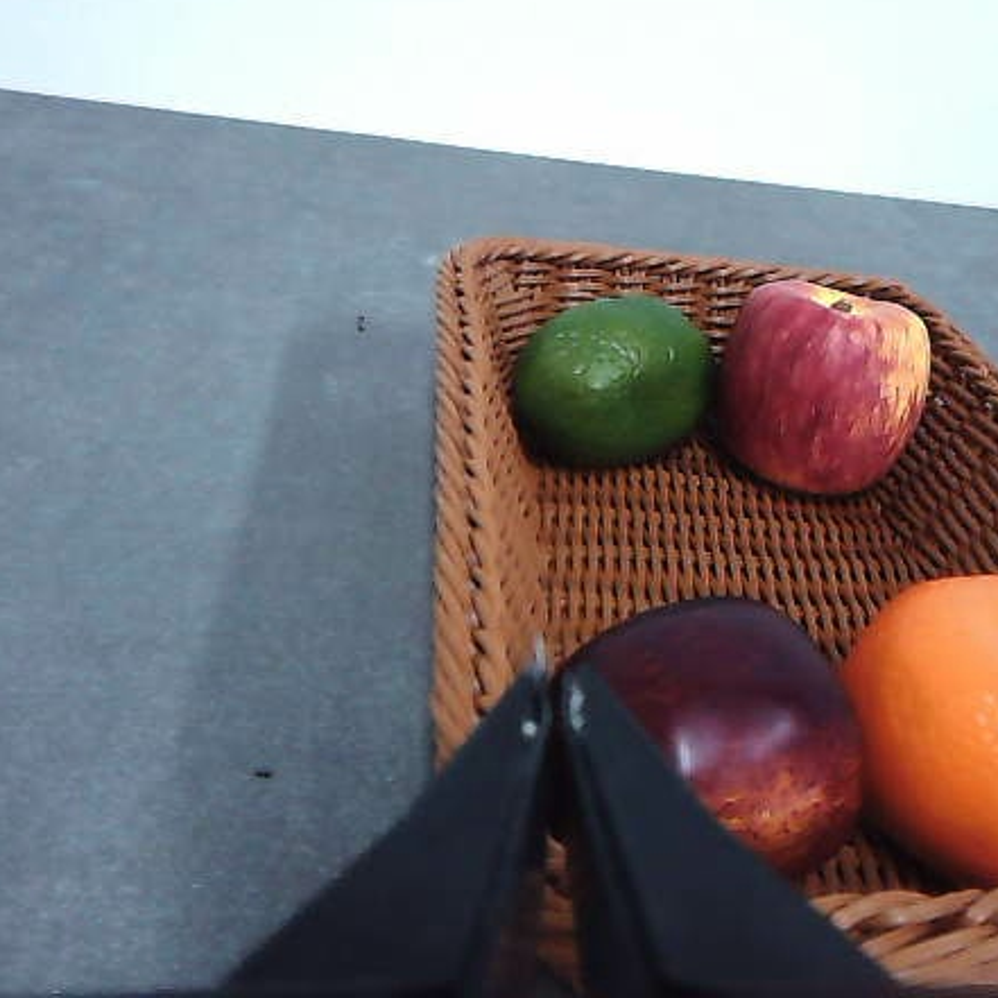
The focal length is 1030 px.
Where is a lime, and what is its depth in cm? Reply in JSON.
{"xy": [614, 374], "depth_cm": 33.6}
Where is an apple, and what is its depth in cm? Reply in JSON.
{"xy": [824, 365], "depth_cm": 33.4}
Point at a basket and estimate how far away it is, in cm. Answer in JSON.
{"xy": [548, 551], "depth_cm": 32.5}
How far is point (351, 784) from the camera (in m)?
0.253
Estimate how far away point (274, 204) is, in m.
0.567
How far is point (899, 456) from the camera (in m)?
0.355
